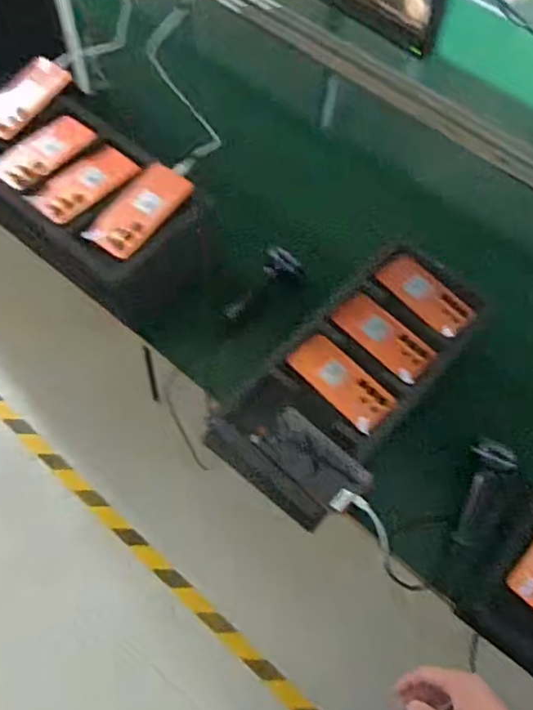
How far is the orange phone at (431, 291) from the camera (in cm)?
98.7
